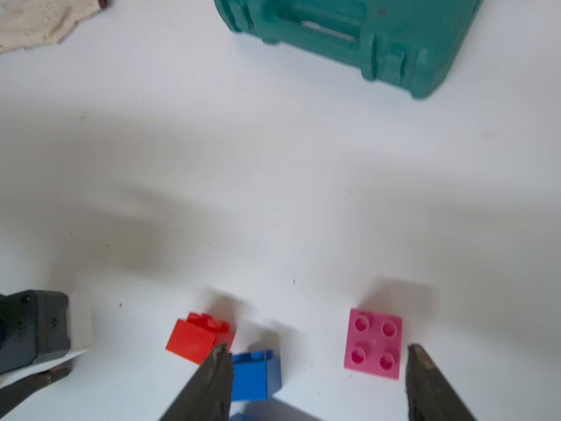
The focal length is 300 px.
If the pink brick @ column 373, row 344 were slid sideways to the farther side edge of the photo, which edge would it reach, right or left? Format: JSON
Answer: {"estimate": "left"}
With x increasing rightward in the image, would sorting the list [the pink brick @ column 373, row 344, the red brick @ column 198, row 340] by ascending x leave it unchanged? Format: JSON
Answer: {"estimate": "no"}
